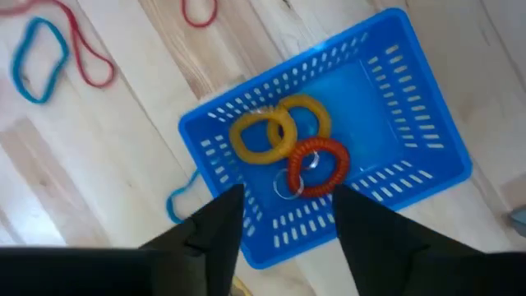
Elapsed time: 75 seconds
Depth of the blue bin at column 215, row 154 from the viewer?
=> About 0.193 meters
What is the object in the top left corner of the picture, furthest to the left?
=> A teal loop of cord or band
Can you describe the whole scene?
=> A blue plastic basket with slotted sides holds two yellow rings, a red ring and what look like thin clear or metallic rings. Red and teal cords or bands lie around it on a pale wooden surface. Dark gripper fingers reach in from the bottom of the view.
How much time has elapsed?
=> 75 seconds have elapsed.
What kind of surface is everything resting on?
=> Everything rests on a light surface with a wood-plank look.
